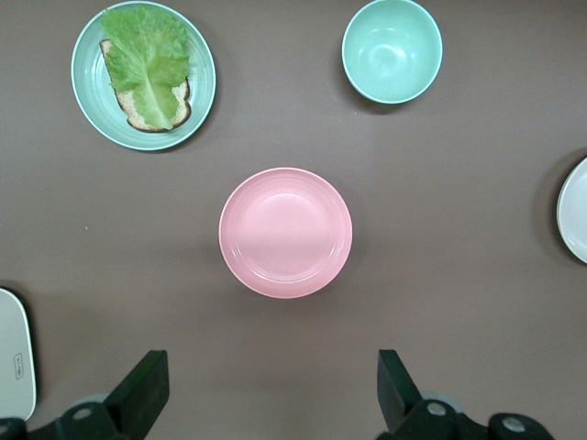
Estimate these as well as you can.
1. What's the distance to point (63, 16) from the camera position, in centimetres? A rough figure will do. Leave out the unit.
51
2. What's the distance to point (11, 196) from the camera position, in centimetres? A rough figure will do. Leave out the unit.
54
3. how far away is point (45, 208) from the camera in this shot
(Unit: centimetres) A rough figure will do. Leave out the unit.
55
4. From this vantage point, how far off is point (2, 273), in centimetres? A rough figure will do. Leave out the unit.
56
